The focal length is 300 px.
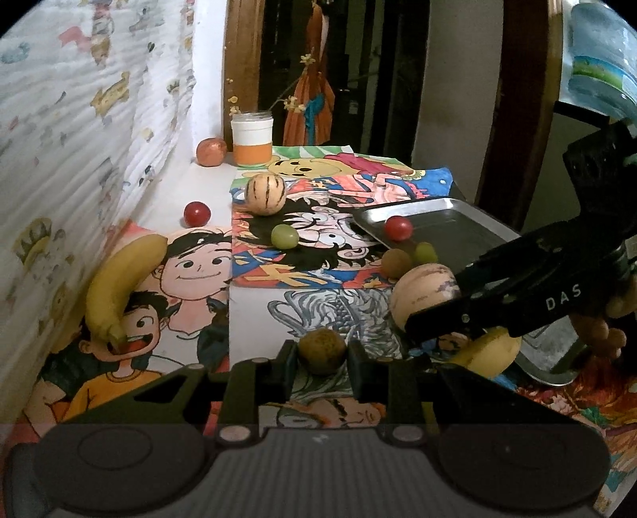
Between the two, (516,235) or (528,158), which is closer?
(516,235)

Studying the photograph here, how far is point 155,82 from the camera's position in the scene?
10.14 inches

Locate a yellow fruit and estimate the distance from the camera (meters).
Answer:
(490,353), 0.148 meters

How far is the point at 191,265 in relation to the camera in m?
0.252

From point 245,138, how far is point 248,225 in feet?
0.903

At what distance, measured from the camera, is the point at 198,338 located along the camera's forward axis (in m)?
0.182

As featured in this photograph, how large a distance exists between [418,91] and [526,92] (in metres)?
0.965

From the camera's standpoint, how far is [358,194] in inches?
16.66

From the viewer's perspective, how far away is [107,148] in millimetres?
173

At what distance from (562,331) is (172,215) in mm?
454

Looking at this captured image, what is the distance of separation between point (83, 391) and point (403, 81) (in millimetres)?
2536

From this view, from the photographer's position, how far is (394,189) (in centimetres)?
43.7

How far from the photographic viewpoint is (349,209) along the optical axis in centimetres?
38.8

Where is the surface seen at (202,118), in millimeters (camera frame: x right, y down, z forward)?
(-258, -339, 533)

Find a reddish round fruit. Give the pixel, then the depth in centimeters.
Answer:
[211,152], 51.1 centimeters

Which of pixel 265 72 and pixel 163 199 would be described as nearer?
pixel 163 199

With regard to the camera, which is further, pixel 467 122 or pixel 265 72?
pixel 467 122

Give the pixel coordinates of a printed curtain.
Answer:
(80, 140)

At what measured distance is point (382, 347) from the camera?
0.189m

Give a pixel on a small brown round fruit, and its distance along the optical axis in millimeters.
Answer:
[323, 346], 142 millimeters

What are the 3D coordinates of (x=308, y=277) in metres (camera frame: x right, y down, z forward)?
(-0.011, 0.001, 0.247)
